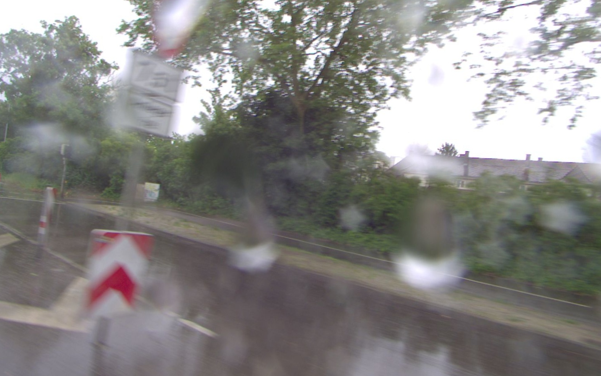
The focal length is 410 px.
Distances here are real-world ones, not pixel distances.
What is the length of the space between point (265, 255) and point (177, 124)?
24.1 ft

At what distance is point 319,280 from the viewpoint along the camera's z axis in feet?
29.7

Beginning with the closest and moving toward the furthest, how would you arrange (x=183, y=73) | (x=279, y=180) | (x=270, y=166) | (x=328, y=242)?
(x=183, y=73) → (x=328, y=242) → (x=270, y=166) → (x=279, y=180)

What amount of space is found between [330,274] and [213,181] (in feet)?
56.5

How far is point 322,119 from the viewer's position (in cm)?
1885

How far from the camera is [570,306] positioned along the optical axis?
869 cm

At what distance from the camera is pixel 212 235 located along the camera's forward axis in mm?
14248

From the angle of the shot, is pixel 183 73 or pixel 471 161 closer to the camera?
pixel 183 73

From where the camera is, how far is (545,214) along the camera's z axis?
11186 mm

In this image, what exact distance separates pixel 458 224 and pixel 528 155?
45605mm

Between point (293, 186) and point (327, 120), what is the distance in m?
3.32

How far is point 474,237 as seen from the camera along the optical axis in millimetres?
13058

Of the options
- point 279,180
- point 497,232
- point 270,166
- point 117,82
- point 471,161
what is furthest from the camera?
point 471,161

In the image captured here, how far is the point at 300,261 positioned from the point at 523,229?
6499 millimetres

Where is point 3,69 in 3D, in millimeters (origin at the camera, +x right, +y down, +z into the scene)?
(-23893, -9153, 33672)

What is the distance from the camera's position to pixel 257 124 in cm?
1967

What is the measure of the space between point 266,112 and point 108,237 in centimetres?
1761

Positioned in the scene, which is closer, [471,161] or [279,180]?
[279,180]

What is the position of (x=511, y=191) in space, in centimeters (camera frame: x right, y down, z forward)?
(612, 11, 1202)

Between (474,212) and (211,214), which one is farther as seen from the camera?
(211,214)

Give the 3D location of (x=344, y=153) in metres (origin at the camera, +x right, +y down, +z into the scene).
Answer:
(2.11, -1.56, 19.99)

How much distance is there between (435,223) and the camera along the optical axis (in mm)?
13475

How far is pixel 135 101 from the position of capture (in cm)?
355
